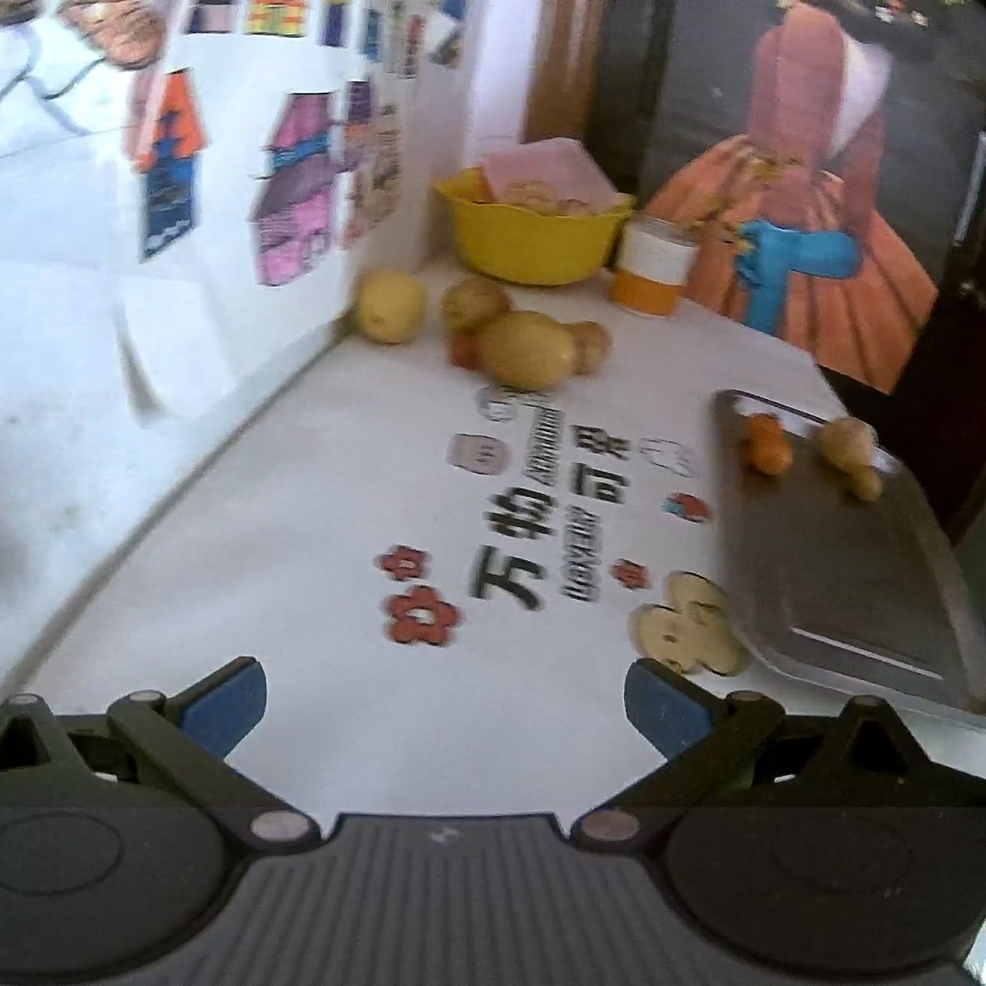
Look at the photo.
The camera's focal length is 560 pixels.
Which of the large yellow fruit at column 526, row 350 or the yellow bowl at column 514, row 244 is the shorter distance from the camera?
The large yellow fruit.

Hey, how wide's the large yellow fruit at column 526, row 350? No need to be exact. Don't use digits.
Seven centimetres.

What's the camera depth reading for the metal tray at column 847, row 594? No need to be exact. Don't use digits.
Twenty-seven centimetres.

